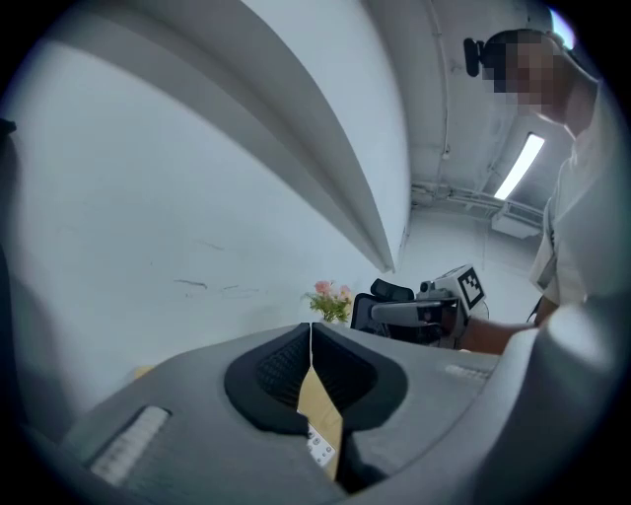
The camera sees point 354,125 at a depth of 0.376 meters.
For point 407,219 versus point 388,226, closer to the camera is point 388,226.
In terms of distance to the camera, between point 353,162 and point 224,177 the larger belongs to point 353,162.
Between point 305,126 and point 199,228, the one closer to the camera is point 199,228.
